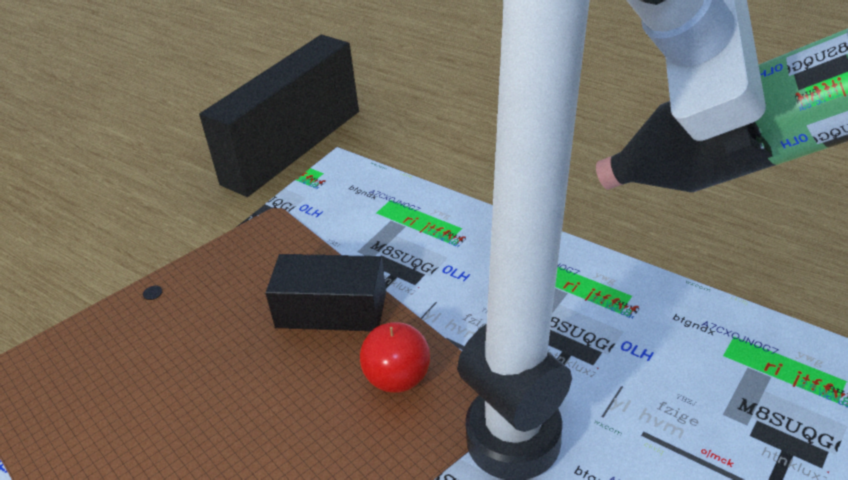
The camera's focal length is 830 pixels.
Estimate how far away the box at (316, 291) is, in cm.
85.8
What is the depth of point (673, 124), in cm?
73.7
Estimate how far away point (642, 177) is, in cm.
78.0
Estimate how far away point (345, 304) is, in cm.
84.6
